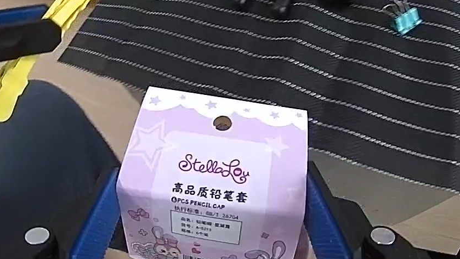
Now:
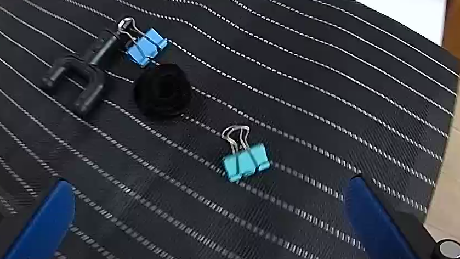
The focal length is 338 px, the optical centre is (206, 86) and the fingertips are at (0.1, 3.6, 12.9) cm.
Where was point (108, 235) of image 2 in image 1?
[333, 89]
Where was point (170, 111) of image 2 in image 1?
out of view
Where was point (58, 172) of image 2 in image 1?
[278, 57]
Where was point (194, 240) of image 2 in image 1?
[393, 76]
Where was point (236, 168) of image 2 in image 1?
[403, 25]
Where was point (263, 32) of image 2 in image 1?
out of view
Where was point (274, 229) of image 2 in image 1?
[439, 59]
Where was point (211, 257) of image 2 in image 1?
[408, 84]
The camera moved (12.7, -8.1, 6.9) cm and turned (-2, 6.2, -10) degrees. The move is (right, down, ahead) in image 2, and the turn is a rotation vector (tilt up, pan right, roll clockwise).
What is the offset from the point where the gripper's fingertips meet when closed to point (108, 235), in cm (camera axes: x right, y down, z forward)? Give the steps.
In image 1: (333, 89)
Lens distortion: too large to triangulate
Depth ≈ 18.1 cm
Right of the camera ≈ -5.9 cm
Down from the camera ≈ 8.8 cm
Offset = (right, down, depth) - fingertips = (-5.9, 8.8, 18.1) - (0.1, 3.6, 12.9) = (-6.0, 5.2, 5.2) cm
Is that point where the fingertips would close? no
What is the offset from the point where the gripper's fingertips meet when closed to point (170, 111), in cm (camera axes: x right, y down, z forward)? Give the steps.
In image 1: out of view, so can't triangulate
Depth ≈ 20.9 cm
Right of the camera = (x - centre x) · depth / focal length = (170 - 206) · 20.9 / 338 = -2.2 cm
Down from the camera = (y - centre y) · depth / focal length = (111 - 86) · 20.9 / 338 = 1.5 cm
Offset = (right, down, depth) - fingertips = (-2.2, 1.5, 20.9) - (0.1, 3.6, 12.9) = (-2.3, -2.1, 8.0) cm
Is that point where the fingertips would close? no
